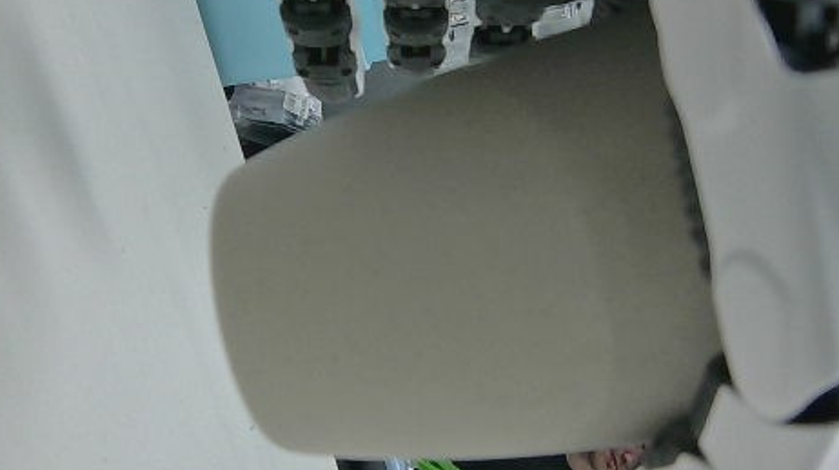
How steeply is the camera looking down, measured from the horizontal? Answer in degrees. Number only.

6

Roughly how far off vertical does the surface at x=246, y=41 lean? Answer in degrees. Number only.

1

